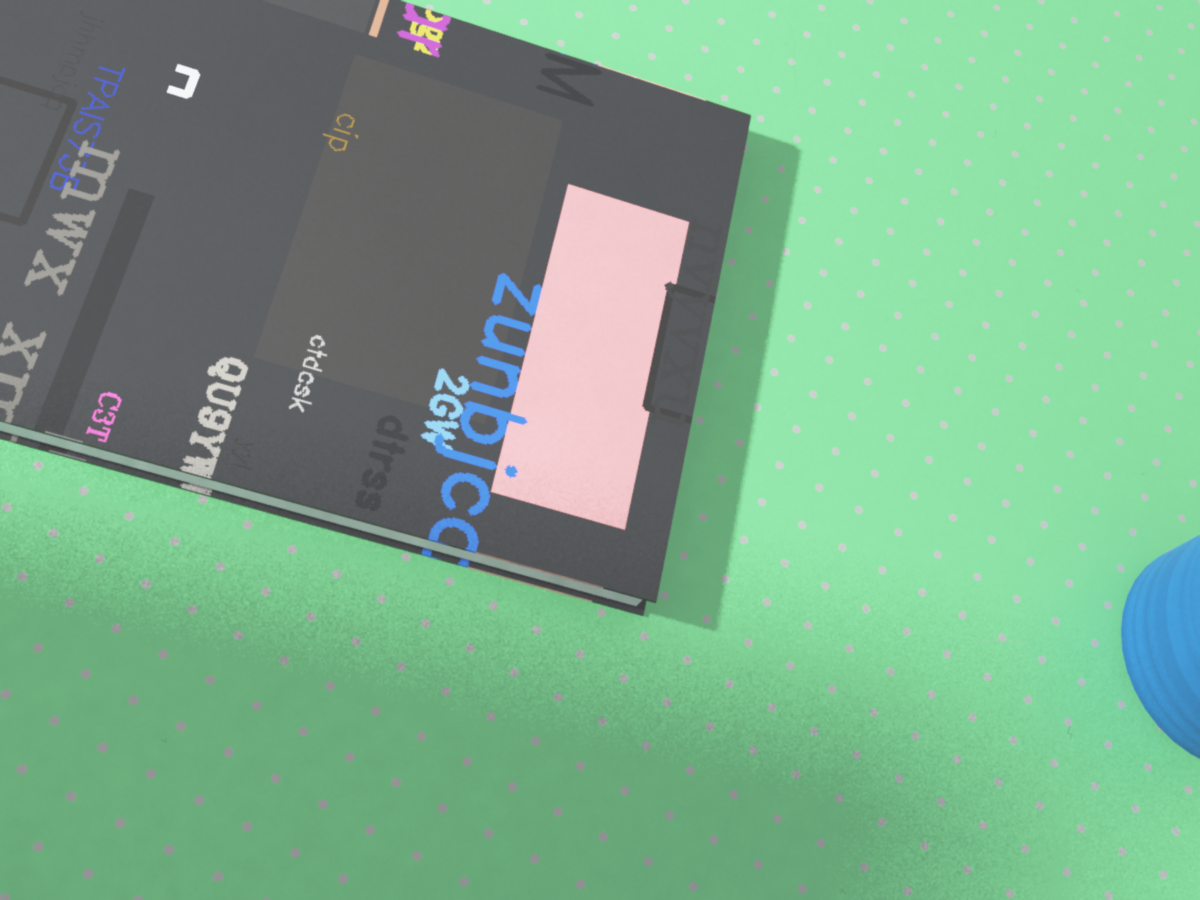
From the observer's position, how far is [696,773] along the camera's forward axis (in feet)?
1.057

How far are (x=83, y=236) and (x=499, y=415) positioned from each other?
0.094 meters

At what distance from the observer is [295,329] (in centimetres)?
32.5

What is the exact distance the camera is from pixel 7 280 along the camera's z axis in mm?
314

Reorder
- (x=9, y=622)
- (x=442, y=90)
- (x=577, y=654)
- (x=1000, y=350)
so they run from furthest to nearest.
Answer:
(x=1000, y=350), (x=442, y=90), (x=577, y=654), (x=9, y=622)

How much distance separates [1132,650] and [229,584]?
202mm

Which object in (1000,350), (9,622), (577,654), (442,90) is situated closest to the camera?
(9,622)

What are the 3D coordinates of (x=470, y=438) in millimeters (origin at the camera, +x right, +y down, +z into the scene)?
(-27, -2, 326)

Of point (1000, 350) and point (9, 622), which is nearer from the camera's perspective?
point (9, 622)

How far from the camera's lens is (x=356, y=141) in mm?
346

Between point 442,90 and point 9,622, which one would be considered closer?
point 9,622

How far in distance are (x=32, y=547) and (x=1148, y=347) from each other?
0.271 meters

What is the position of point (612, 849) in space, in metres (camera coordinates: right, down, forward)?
(0.003, 0.081, 0.312)

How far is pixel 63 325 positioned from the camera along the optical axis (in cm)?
31.3

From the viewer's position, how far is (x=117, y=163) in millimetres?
329

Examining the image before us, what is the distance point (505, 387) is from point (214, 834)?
109 mm

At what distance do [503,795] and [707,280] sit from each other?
0.125 metres

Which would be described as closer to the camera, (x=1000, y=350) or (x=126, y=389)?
(x=126, y=389)

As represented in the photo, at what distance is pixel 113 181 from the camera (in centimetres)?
32.8

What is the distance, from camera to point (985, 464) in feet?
1.205

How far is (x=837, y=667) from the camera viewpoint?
33.9 centimetres

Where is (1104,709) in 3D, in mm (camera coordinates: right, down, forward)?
(115, 59, 351)
